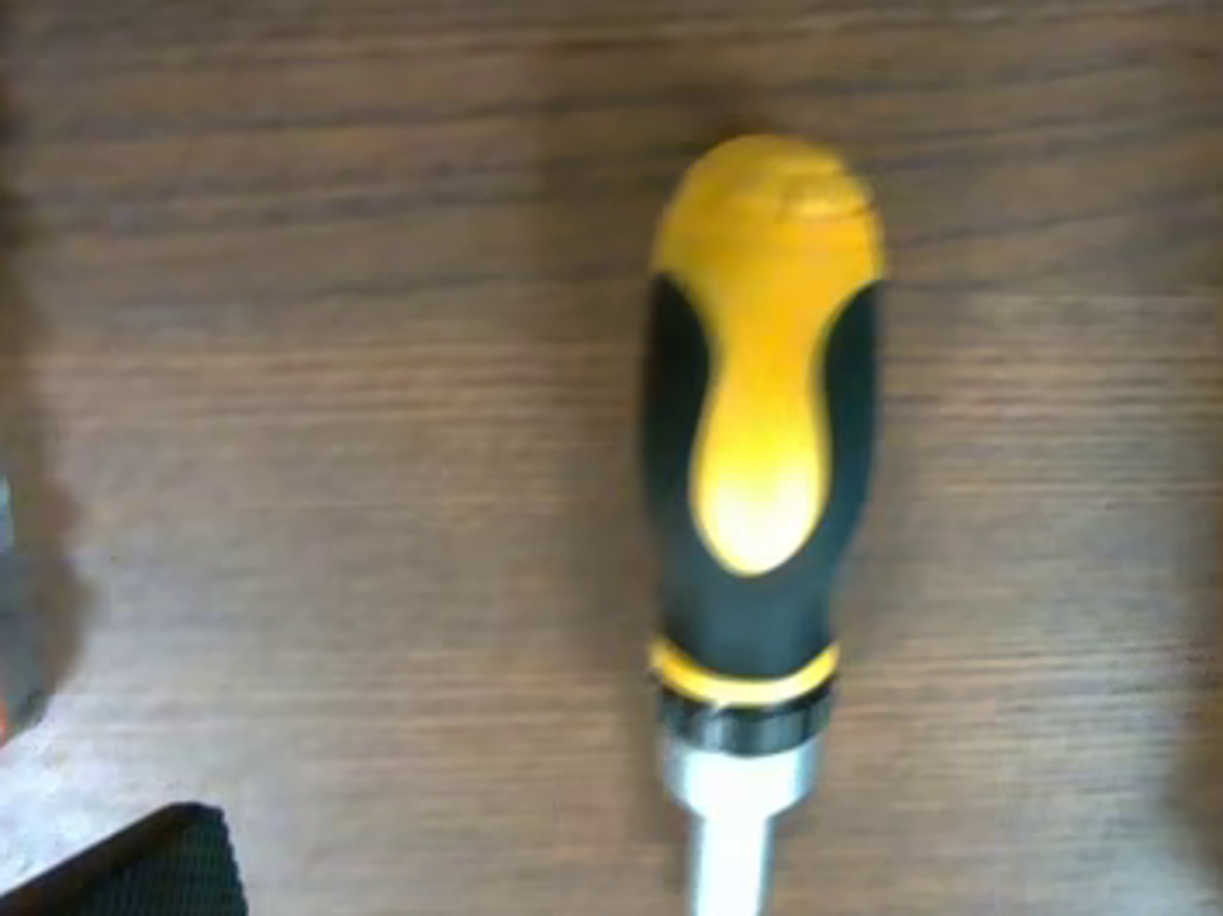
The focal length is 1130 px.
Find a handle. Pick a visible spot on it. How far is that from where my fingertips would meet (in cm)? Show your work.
Where the fingertips would meet: at (764, 859), depth ≈ 9.5 cm
Handle: at (768, 236), depth ≈ 11.9 cm
Forward = object depth - fingertip depth = 11.9 - 9.5 = 2.4 cm
Right of the fingertips ≈ 0.0 cm
Down from the fingertips ≈ -5.8 cm
Total distance = √(forward² + right² + down²) = √(2.4² + 0.0² + (-5.8)²) = 6.3 cm
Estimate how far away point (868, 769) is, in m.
0.172
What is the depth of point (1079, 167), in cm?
14.8
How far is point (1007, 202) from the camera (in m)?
0.148
